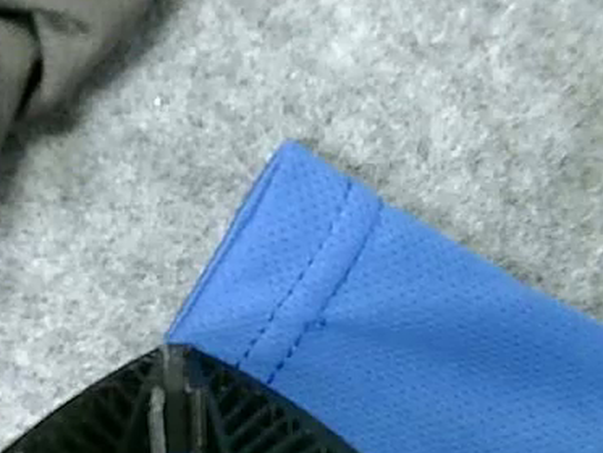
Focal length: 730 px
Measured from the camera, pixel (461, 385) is 5 inches away.
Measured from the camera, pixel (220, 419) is 4 inches away.
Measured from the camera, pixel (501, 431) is 5 inches away.
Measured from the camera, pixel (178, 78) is 5 inches away.
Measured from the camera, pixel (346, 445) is 4 inches away.
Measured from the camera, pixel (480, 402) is 5 inches away.
